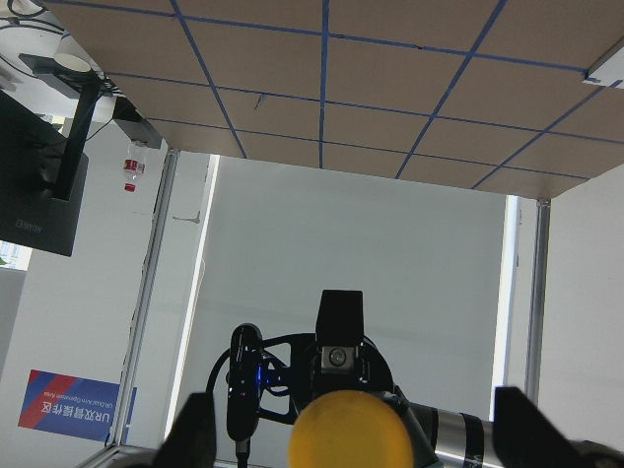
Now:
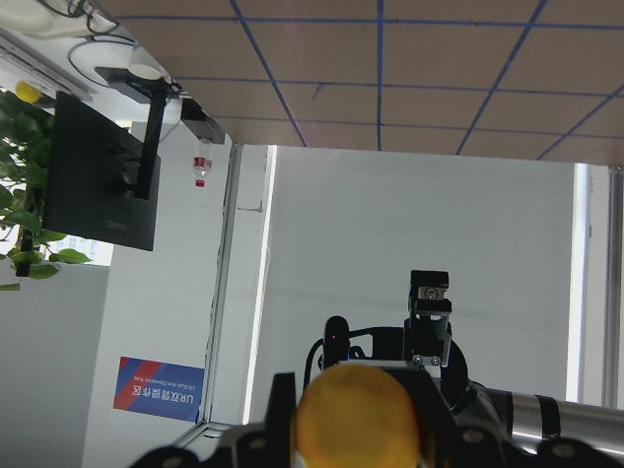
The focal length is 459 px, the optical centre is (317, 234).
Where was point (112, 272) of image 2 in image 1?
[29, 277]
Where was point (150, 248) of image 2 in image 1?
[68, 253]
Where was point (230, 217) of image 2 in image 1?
[159, 225]
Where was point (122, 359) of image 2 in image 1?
[32, 372]
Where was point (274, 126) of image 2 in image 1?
[213, 134]
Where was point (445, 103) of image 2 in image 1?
[386, 126]
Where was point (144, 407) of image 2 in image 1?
[54, 425]
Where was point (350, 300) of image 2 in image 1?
[284, 318]
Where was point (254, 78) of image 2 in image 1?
[193, 81]
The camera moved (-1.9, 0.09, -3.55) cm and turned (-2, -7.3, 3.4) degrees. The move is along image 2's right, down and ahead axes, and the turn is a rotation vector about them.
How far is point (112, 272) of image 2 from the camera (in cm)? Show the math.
In image 1: (29, 277)
Lens distortion: small
With the camera's turn undone = (29, 277) rotated by (2, 7.3, -3.4) degrees = (108, 273)
Parallax in x = 108 - 112 = -4 px, too small to triangulate
Depth ≈ 266.8 cm
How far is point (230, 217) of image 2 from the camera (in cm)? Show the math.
In image 1: (159, 225)
Lens distortion: small
With the camera's turn undone = (159, 225) rotated by (2, 7.3, -3.4) degrees = (221, 217)
Parallax in x = 221 - 230 = -9 px, too small to triangulate
Depth ≈ 146.8 cm
